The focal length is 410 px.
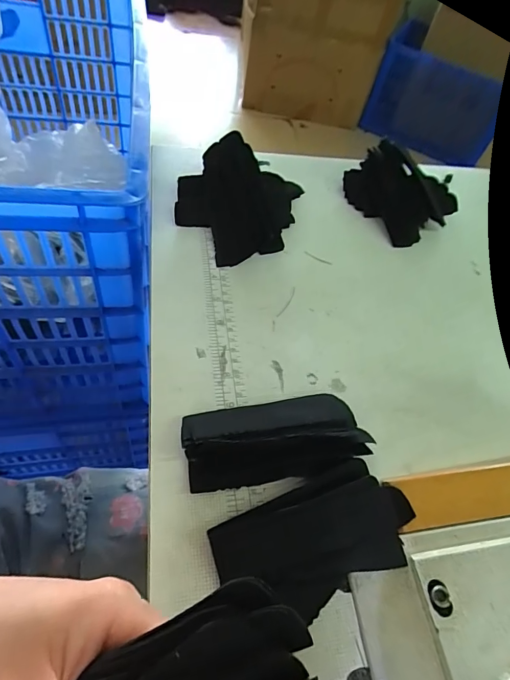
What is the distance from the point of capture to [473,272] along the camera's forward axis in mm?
432

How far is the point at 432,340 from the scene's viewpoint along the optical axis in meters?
0.371

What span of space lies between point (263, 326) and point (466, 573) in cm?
21.4

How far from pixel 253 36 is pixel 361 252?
6.580ft

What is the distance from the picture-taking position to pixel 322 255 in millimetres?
405

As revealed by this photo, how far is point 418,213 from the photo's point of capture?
45.1 cm

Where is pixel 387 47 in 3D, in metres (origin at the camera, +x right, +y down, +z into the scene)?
(0.653, -1.447, 2.018)

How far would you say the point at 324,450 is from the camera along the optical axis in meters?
0.261

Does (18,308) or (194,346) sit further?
(18,308)

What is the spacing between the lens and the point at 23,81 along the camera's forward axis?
81.9cm

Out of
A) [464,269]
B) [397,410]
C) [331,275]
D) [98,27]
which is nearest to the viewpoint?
[397,410]

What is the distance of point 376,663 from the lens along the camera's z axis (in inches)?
8.63

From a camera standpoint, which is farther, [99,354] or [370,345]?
[99,354]

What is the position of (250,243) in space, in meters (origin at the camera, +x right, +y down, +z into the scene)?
(-0.004, -0.091, 0.383)

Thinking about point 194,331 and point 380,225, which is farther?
point 380,225

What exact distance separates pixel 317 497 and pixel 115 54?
93.4cm

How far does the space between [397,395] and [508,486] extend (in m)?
0.093

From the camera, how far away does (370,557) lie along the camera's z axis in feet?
0.788

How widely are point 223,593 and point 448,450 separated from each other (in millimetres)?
226

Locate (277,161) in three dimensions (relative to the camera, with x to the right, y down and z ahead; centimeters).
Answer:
(2.7, -21.6, 49.6)

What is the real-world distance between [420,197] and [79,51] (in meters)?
0.773

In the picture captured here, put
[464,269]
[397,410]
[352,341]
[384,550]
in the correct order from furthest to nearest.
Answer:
[464,269] > [352,341] > [397,410] > [384,550]

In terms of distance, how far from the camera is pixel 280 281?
374 millimetres
